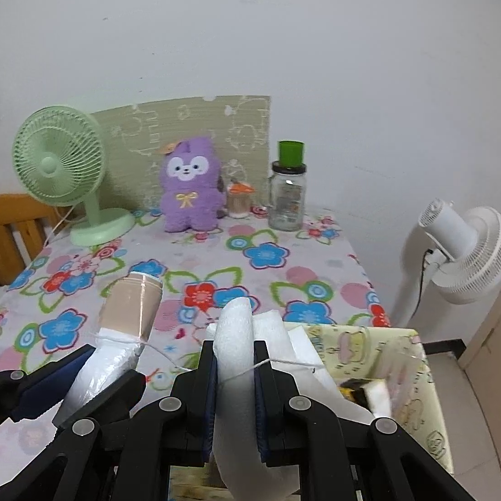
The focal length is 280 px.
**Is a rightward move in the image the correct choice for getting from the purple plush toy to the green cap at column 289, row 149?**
Yes

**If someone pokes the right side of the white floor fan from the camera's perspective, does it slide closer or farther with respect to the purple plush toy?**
Closer

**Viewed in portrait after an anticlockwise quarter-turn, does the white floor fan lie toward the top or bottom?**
Top

